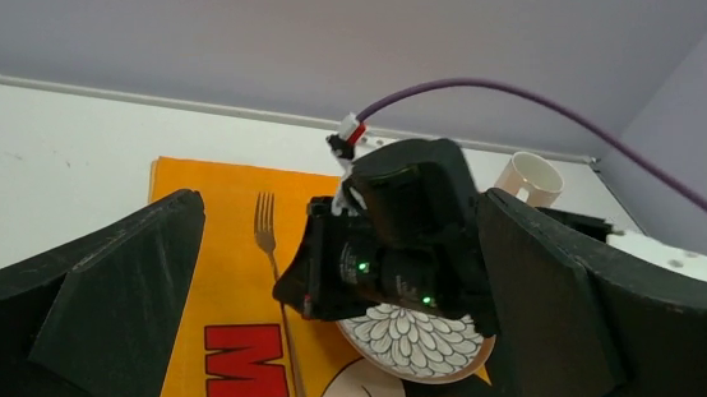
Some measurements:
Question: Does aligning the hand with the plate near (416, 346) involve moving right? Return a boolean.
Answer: True

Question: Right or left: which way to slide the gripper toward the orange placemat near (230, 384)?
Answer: To center on the orange placemat, the arm must translate left.

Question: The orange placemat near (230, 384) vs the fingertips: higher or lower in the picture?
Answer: The orange placemat near (230, 384) is lower in the picture.

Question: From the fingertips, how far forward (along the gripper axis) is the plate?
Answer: The approach depth from the fingertips to the plate is about 8.5 cm.

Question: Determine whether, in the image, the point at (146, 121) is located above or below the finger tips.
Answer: The point at (146, 121) appears above the finger tips in the image.

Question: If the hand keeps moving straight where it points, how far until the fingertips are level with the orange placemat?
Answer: Moving straight along its axis, the tool tip reaches the level of the orange placemat after 3.0 cm.

